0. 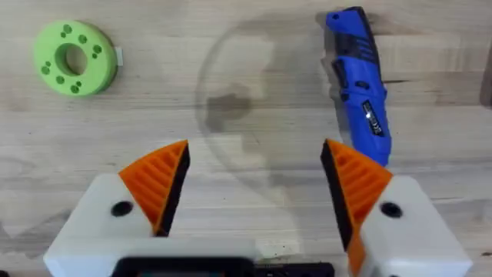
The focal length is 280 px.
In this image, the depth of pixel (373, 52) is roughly 12.8 inches.
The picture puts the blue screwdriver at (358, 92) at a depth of 13.1 inches.
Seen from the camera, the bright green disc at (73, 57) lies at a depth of 13.8 inches.
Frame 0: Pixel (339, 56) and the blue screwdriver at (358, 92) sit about 1.9 inches from each other.
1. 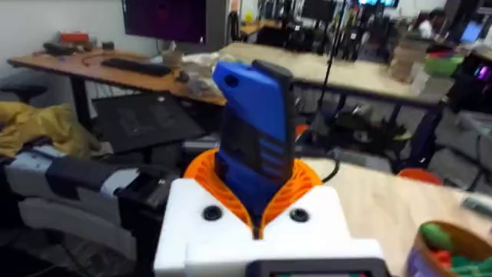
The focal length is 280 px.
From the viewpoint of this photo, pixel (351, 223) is 26.1 inches away.
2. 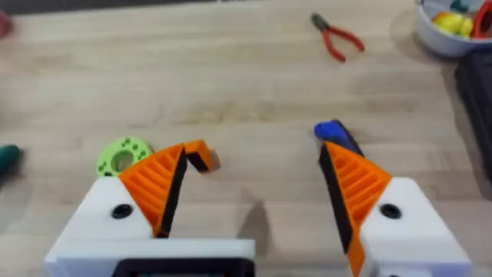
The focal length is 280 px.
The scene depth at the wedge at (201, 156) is 15.3 inches.
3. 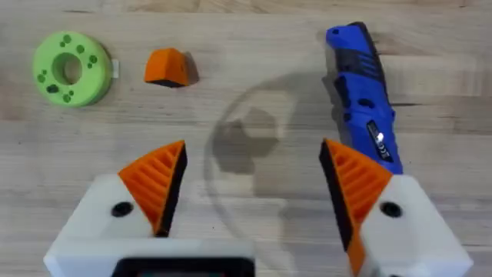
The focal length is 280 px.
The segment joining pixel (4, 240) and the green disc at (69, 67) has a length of 10.0 inches.
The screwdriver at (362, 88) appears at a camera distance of 11.9 inches.
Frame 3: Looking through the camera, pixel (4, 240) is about 14.9 inches away.
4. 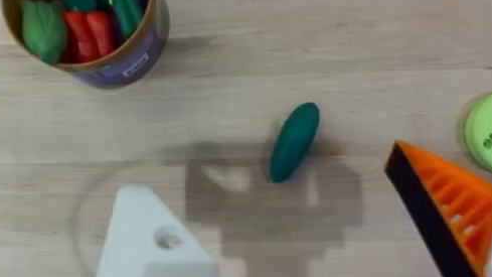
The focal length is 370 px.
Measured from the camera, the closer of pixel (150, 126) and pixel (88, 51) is pixel (88, 51).
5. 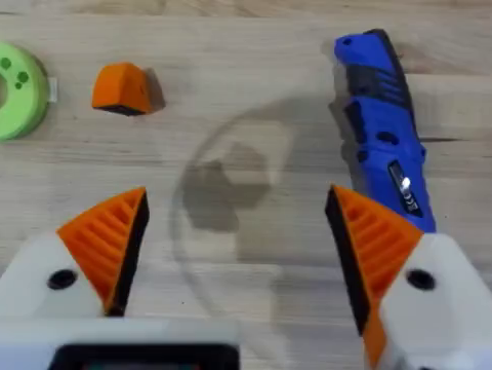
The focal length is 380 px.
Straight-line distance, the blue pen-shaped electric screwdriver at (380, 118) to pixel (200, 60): 6.5 inches.
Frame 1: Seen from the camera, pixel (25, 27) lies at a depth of 63.7 inches.
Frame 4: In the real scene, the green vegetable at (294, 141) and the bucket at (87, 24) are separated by 9.2 inches, point to point.
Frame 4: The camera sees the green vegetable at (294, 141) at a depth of 15.0 inches.
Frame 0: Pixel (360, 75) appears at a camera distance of 12.9 inches.
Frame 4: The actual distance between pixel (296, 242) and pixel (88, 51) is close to 11.3 inches.
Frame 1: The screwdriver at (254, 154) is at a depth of 6.1 inches.
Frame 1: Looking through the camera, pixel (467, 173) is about 91.7 inches away.
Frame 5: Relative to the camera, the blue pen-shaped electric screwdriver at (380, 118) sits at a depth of 12.0 inches.
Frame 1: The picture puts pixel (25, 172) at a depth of 14.7 inches.
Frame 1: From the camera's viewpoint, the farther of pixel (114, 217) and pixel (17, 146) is pixel (17, 146).
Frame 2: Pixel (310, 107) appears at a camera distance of 18.8 inches.
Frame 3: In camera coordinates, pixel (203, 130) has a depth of 13.9 inches.
